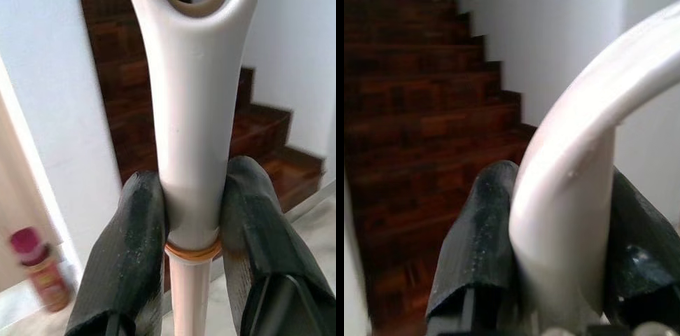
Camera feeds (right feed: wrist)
Operator: So how far away from us is the spot at pixel (519, 288) in this picture?
Robot: ~6.2 cm.
Operator: Guess how far the spot at pixel (398, 321) is from the lens.
Robot: ~78.2 cm.
Operator: Can you see whether the spot at pixel (373, 314) or the spot at pixel (665, 72) is farther from the camera?
Robot: The spot at pixel (373, 314).
Operator: Distance of the spot at pixel (509, 226) from the lens?
Robot: ~6.2 cm.
Operator: Now find how far the spot at pixel (373, 314) is from the spot at pixel (519, 288).
Robot: ~91.1 cm.
Operator: Checking: how far is the spot at pixel (638, 199) from my camera right now?
Robot: ~6.7 cm.
Operator: What's the depth to the spot at pixel (587, 271)?
Robot: ~5.9 cm.
